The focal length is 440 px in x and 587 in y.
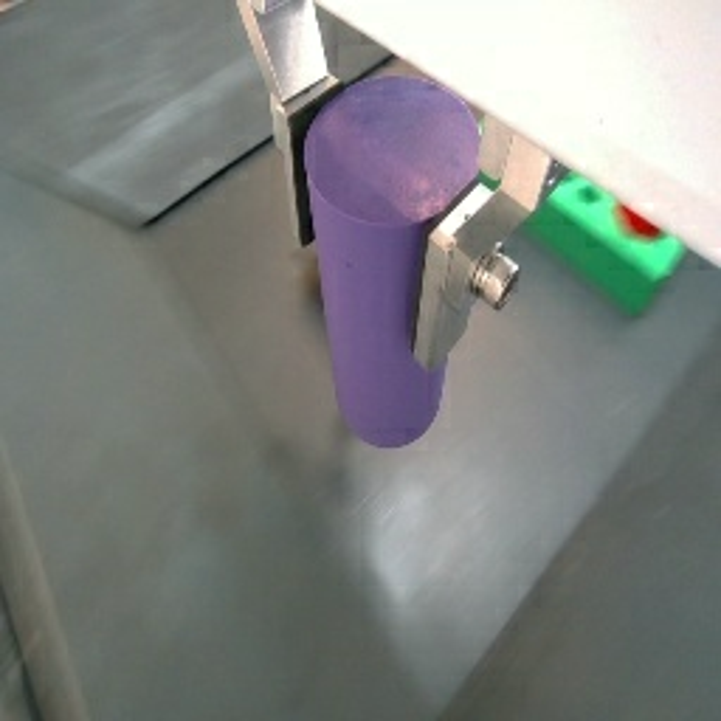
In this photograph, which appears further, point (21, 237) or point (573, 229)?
point (573, 229)

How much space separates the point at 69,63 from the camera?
19.47 inches

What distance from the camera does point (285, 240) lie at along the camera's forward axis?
51.9 centimetres

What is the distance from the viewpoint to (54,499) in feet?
0.879

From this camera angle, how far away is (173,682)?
240 millimetres

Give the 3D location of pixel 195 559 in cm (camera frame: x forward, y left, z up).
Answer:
(29.5, 10.6, -10.1)

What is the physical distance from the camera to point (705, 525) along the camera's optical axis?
307 mm

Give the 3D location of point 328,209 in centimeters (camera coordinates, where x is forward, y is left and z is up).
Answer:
(11.5, 0.6, 3.0)

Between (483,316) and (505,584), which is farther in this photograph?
(483,316)

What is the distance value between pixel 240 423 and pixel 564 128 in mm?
374

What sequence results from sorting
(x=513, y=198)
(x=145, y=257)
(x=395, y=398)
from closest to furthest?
1. (x=513, y=198)
2. (x=395, y=398)
3. (x=145, y=257)

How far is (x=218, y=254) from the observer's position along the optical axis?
0.515 meters

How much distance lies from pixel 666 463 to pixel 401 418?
1.028 ft

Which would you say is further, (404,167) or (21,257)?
(21,257)

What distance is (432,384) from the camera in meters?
0.167

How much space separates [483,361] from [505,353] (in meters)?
0.025

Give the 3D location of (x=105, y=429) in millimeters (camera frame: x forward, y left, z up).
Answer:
(321, 182, -38)

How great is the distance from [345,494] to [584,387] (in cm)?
24.6

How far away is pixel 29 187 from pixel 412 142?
0.514 m

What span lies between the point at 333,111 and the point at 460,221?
50 mm

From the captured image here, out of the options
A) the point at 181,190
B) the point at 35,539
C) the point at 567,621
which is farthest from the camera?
the point at 181,190

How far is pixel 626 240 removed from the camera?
0.434m

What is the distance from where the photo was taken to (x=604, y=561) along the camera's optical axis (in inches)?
13.10
